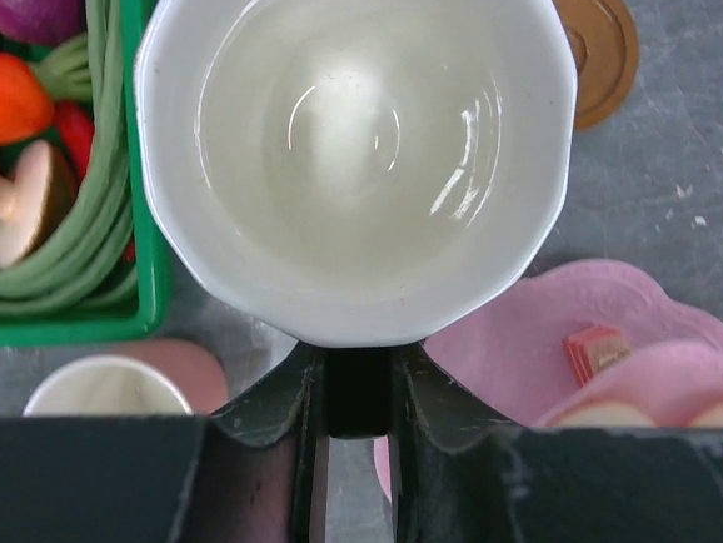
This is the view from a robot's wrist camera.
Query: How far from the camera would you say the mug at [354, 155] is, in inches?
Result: It's 4.3 inches away.
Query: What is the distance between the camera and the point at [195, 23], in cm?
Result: Roughly 8.8 centimetres from the viewpoint.
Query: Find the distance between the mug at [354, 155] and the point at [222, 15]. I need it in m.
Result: About 0.038 metres.
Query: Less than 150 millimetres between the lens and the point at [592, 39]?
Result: no
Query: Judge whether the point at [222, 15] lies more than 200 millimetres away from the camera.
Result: no
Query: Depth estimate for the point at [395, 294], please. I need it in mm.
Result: Roughly 105 millimetres.
